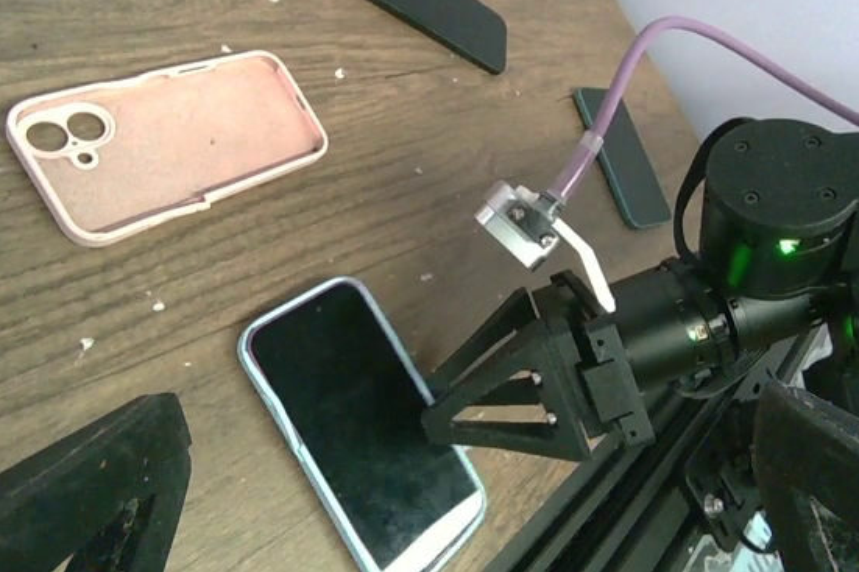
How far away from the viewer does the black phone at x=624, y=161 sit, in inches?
23 inches

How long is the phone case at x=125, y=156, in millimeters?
153 millimeters

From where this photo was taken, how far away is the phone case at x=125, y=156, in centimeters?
30 centimeters

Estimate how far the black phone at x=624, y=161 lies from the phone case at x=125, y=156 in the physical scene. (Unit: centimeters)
43 centimeters

